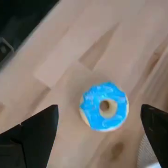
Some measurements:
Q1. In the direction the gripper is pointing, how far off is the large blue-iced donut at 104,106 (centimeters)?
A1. 12.8 cm

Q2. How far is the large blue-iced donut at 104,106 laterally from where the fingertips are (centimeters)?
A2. right by 1.7 cm

